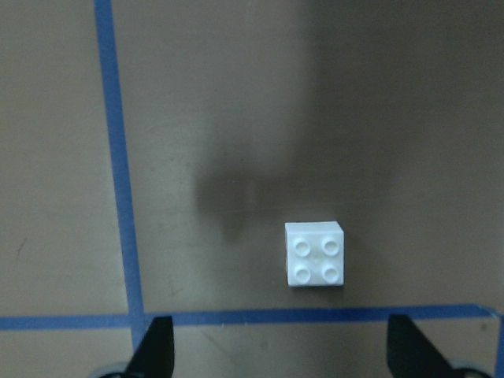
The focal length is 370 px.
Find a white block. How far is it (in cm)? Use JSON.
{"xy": [313, 243], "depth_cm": 20.9}
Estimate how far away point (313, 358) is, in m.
0.246
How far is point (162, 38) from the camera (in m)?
0.195
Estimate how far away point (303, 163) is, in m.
0.212
